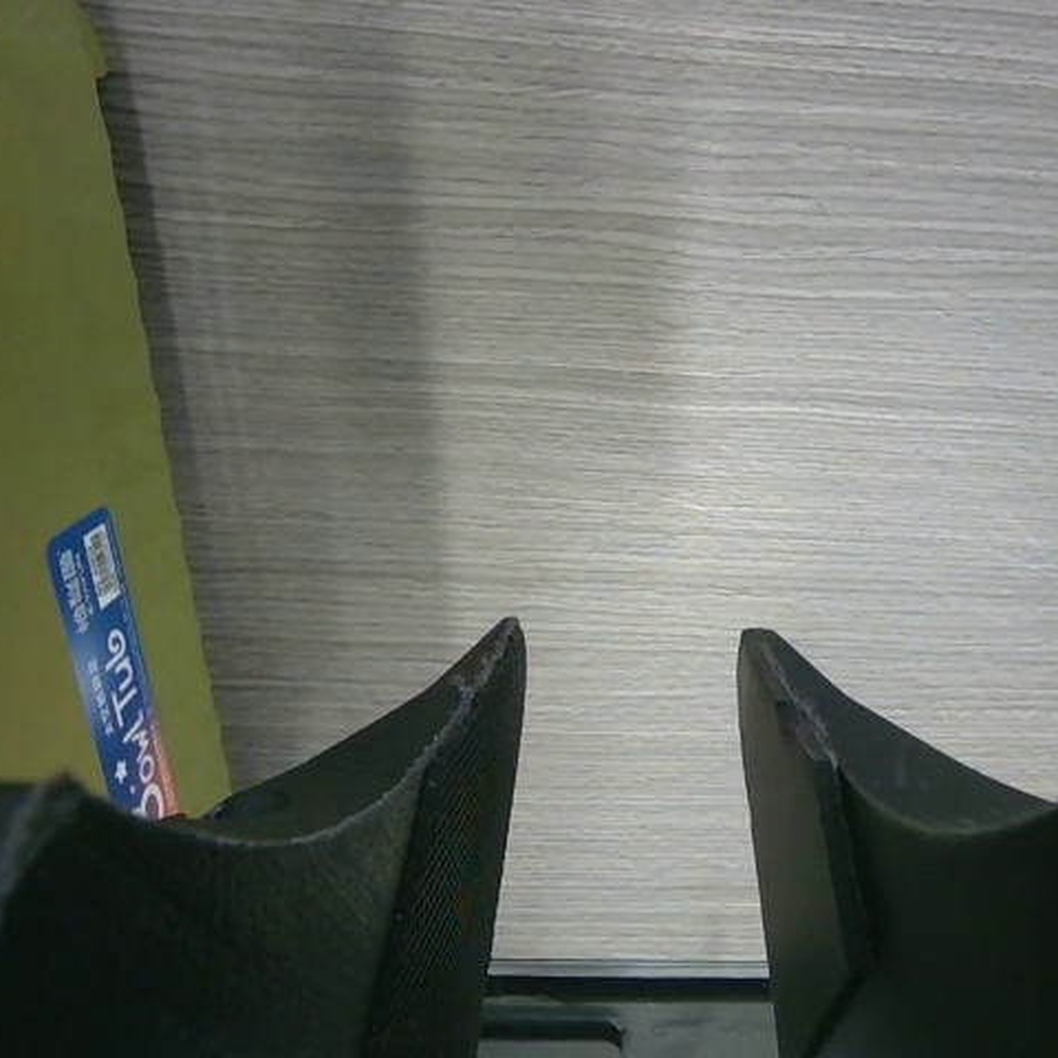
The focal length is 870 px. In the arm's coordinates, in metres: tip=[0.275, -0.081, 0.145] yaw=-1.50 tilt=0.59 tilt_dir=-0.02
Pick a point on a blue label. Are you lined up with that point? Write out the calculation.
Blue label: pixel (84, 552)
Going straight down, the gripper lands at: (616, 470)
Gap right in the image ≈ -0.120 m
Gap up in the image ≈ 0.002 m
Image right, in the arm's axes = (cos(yaw), sin(yaw)) = (cos(-1.50), sin(-1.50)) = (0.071, -0.997)
Image up, in the arm's axes = (-sin(yaw), cos(yaw)) = (0.997, 0.071)
Move = gap right × image right + gap up × image up = -0.120 × (0.071, -0.997) + 0.002 × (0.997, 0.071) = (-0.007, 0.120) m
New position = tip + move = (0.275, -0.081) + (-0.007, 0.120) = (0.268, 0.039) m
Distance to move = √((-0.007)² + 0.120²) = 0.120 m
Lined up (within 0.02 m)? 0.120 ≥ 0.02, so no
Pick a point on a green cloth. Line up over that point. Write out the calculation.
Green cloth: pixel (54, 413)
Going straight down, the gripper lands at: (616, 470)
Gap right in the image ≈ -0.121 m
Gap up in the image ≈ 0.033 m
Image right, in the arm's axes = (cos(yaw), sin(yaw)) = (cos(-1.50), sin(-1.50)) = (0.071, -0.997)
Image up, in the arm's axes = (-sin(yaw), cos(yaw)) = (0.997, 0.071)
Move = gap right × image right + gap up × image up = -0.121 × (0.071, -0.997) + 0.033 × (0.997, 0.071) = (0.024, 0.123) m
New position = tip + move = (0.275, -0.081) + (0.024, 0.123) = (0.299, 0.042) m
Distance to move = √(0.024² + 0.123²) = 0.125 m
Lined up before the move (within 0.02 m)? 0.125 ≥ 0.02, so no
